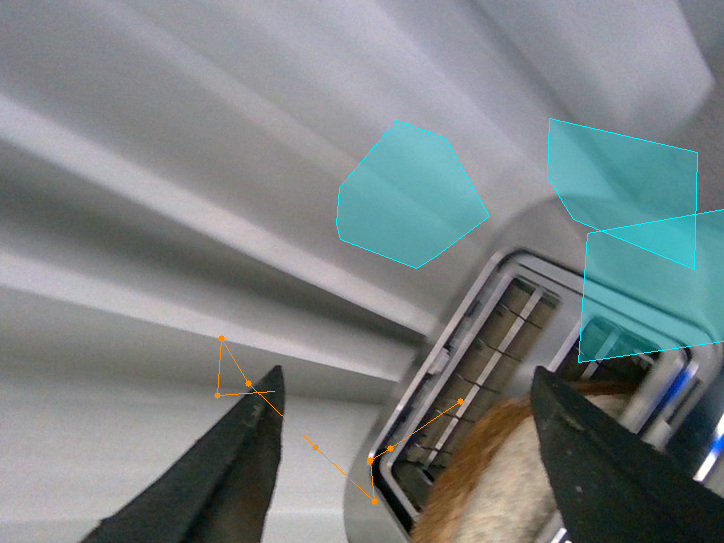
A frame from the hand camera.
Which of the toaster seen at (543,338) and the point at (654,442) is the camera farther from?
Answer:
the toaster seen at (543,338)
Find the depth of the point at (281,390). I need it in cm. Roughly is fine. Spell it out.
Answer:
ten centimetres
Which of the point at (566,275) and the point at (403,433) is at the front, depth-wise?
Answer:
the point at (566,275)
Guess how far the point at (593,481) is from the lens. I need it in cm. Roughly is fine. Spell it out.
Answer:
eight centimetres
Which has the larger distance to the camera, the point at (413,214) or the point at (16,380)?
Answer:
the point at (413,214)
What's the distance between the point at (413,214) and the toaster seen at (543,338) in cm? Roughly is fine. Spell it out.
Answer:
eighteen centimetres
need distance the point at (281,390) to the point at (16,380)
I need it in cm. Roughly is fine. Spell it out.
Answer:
twenty-two centimetres
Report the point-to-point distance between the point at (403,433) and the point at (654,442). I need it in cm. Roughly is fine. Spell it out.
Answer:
fourteen centimetres
